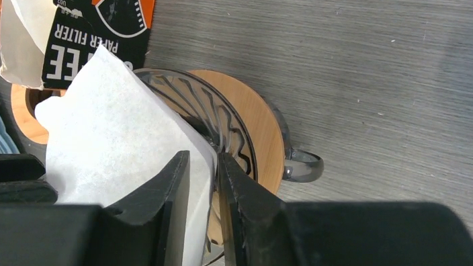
Question: How much does the wrist need to advance for the fingertips to be even with the orange-and-black filter packet near (x=102, y=5)? In cm, please.
Answer: Roughly 17.1 cm

Question: For the orange-and-black filter packet near (x=102, y=5), what's the left/right correction for the gripper? In cm, please.
Answer: 9.3 cm to the left

